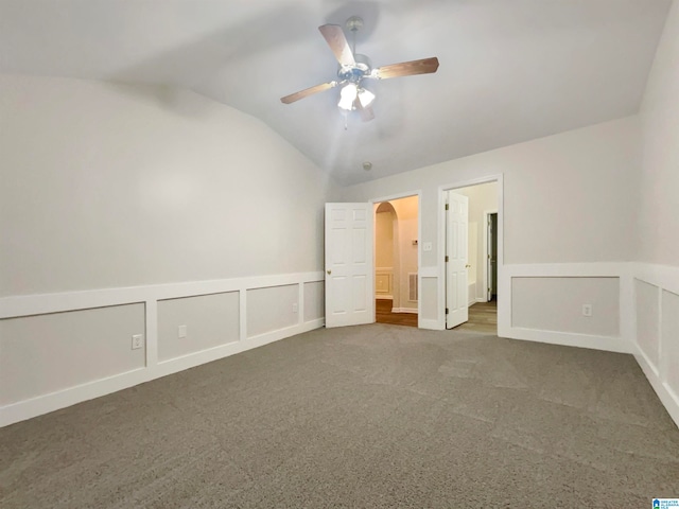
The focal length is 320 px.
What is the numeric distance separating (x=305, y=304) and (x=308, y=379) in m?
1.97

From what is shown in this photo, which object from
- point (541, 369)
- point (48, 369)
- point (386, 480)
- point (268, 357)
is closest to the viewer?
point (386, 480)

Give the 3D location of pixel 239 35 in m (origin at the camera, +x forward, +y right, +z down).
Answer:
(2.51, -0.78, -1.71)

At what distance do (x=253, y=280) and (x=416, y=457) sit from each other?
2744 millimetres

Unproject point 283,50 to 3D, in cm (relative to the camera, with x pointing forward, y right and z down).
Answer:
(278, -48, -177)

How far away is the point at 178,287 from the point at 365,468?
7.80ft

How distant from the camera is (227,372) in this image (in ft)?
9.84

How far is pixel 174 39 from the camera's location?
2.40 metres

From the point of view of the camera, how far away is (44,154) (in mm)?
2279

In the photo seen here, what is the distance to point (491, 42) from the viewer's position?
2650 mm

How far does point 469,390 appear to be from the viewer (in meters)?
2.48

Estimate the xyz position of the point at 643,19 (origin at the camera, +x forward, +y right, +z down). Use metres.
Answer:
(2.31, 2.19, -1.69)

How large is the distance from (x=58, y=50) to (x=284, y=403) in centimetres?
286

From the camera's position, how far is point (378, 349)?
366 centimetres

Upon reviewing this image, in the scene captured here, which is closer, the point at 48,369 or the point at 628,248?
the point at 48,369

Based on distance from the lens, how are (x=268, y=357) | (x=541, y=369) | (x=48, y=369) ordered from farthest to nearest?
(x=268, y=357) > (x=541, y=369) > (x=48, y=369)

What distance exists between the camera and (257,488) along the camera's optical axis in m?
1.45

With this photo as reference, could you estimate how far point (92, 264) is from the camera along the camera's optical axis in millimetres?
2516

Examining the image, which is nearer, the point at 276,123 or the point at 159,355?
the point at 159,355

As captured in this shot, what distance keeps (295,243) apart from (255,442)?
9.87ft

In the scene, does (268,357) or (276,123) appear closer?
(268,357)

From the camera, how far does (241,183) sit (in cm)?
377

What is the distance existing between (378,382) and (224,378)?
1361 mm
